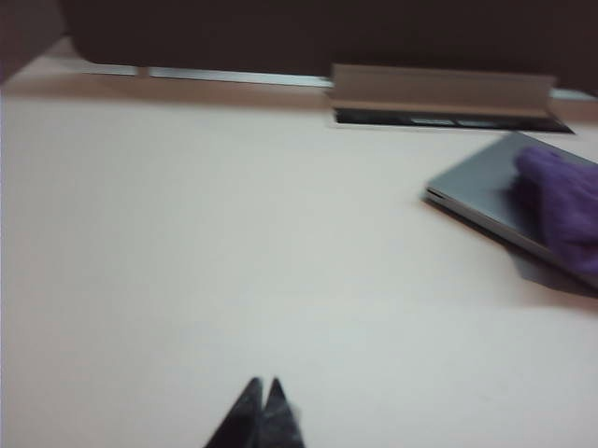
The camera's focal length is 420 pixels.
Looking at this photo, what's the depth of the point at (179, 137) in mm?
594
Tell me the distance between the camera and the point at (364, 284). Give it in mm.
388
How do the point at (83, 43) and the point at (23, 426) compare, which is closer to the camera?
point at (23, 426)
700 millimeters — is the point at (312, 425) closer than that to the camera?
Yes.
Does the point at (281, 136) fall at a range of less than 1500 millimeters from the camera?
Yes.
If I'm looking through this camera, how far away is the point at (261, 53) in mm?
721
